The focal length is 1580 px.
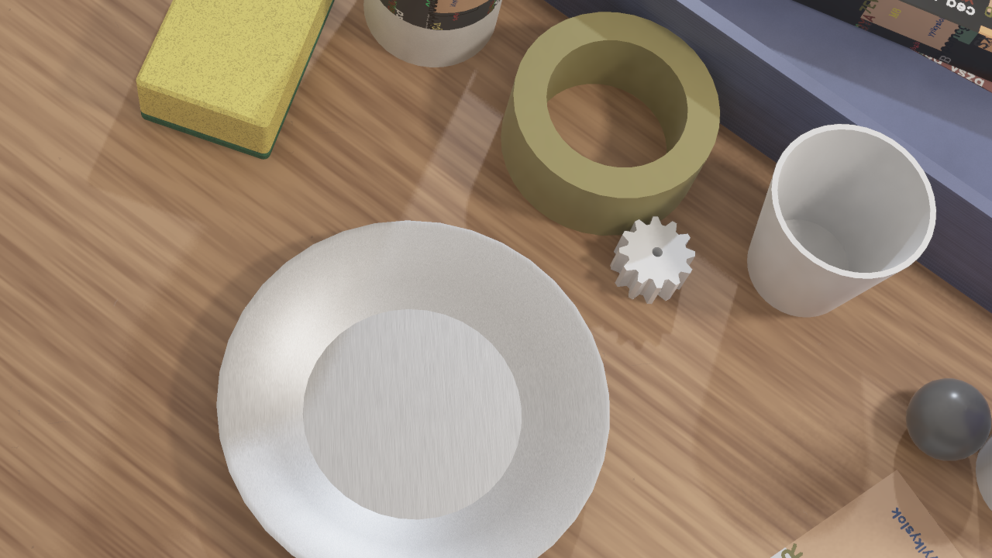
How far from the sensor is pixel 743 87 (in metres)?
0.851

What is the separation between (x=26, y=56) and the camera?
0.848 m

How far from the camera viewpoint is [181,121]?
32.70 inches

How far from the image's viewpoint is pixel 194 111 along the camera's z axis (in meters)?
0.816

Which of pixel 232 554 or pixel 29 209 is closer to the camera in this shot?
pixel 232 554

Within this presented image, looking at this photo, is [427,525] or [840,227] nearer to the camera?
[427,525]

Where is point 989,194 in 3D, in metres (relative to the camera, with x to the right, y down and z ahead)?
(0.280, -0.048, 0.893)

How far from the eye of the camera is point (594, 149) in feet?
2.866

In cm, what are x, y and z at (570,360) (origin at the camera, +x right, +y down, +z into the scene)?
(3.8, 4.2, 80.6)

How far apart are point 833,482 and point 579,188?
0.202 m

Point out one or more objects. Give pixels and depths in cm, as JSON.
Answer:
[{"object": "cup", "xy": [838, 219], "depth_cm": 85.8}, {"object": "ball", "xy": [948, 419], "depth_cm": 79.7}]

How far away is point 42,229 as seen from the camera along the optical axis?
0.812 meters

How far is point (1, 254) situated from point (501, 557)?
298 millimetres

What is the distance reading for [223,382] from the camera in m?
0.771

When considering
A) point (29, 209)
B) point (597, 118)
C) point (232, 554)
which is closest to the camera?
point (232, 554)

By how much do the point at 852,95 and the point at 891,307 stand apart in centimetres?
12.9

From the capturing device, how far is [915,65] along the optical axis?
3.018 feet

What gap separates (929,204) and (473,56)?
264 millimetres
